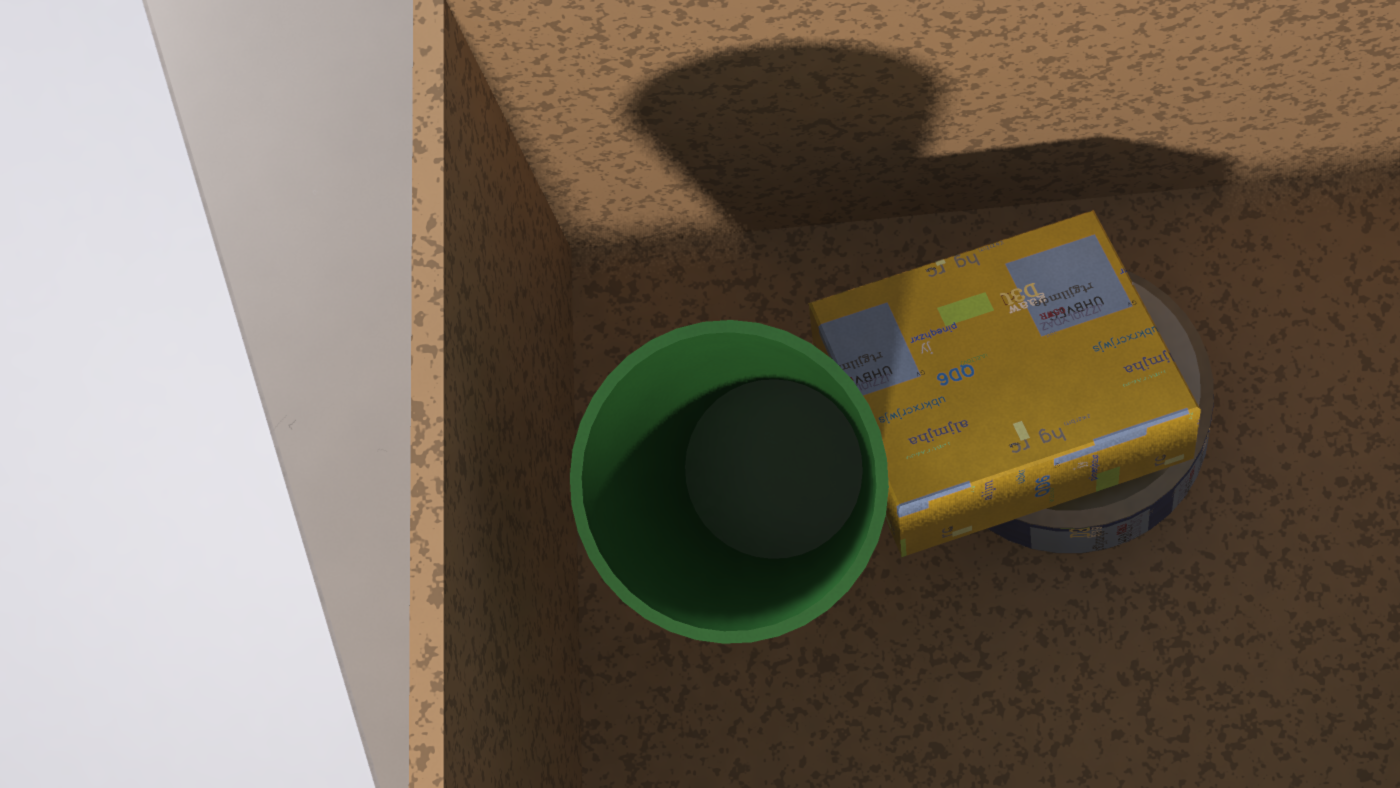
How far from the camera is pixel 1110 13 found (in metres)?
0.64

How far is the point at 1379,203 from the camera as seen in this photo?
734 mm

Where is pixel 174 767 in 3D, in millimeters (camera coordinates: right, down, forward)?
(-333, 237, 1484)

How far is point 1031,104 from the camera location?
686 millimetres

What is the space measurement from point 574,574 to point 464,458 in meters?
0.14

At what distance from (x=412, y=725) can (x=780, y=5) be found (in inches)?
8.54

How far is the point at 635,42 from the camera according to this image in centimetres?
64.3

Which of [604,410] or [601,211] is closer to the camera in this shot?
[604,410]

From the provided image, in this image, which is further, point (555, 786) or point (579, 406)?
point (579, 406)

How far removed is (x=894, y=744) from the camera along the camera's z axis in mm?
698

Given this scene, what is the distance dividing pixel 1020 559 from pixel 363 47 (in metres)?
0.29

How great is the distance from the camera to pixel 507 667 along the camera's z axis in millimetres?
620

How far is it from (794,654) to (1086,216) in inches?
6.24

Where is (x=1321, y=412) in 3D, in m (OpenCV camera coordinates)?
(0.189, 0.006, 0.714)

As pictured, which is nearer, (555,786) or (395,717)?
(555,786)

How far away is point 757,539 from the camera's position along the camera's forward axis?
0.65m

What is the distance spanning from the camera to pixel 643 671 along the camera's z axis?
0.72m
